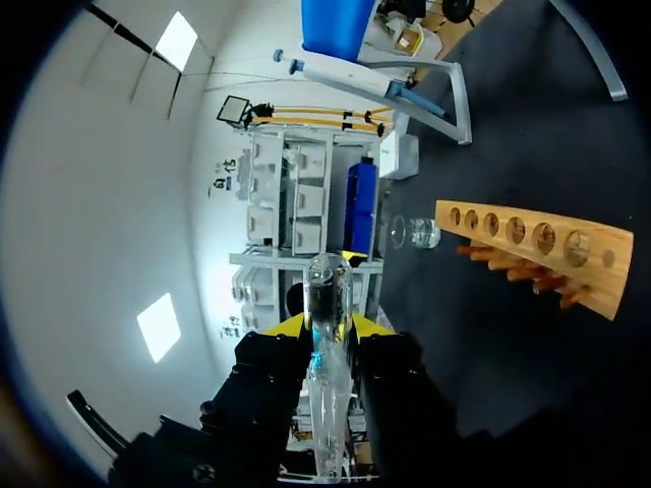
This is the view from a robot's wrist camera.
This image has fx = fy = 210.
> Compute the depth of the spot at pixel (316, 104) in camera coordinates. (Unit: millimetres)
2090mm
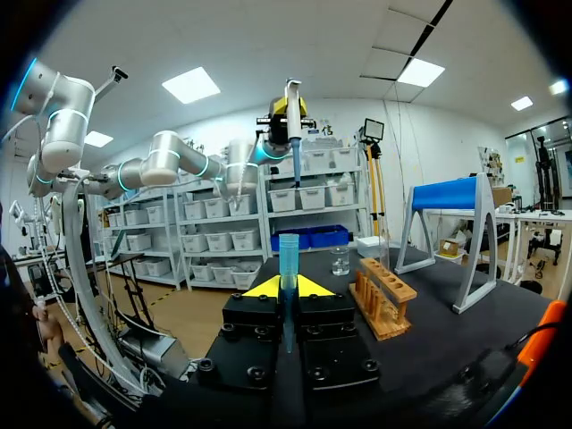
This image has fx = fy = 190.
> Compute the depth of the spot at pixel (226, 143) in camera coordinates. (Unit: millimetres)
2657mm
